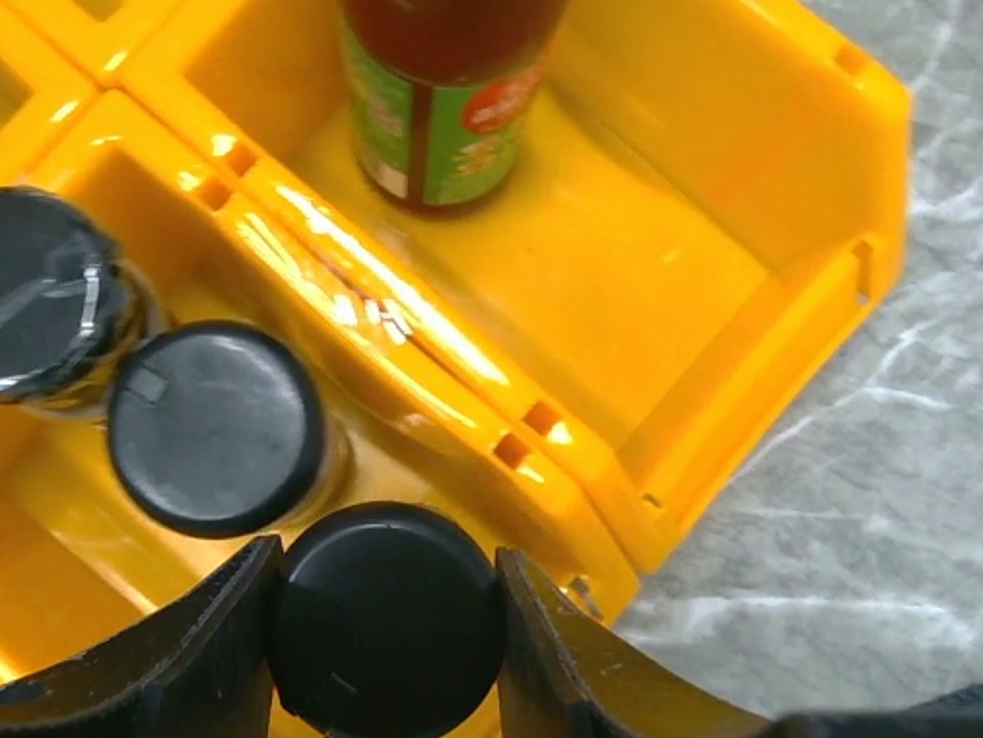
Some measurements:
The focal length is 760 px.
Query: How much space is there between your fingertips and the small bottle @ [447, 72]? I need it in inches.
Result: 4.1
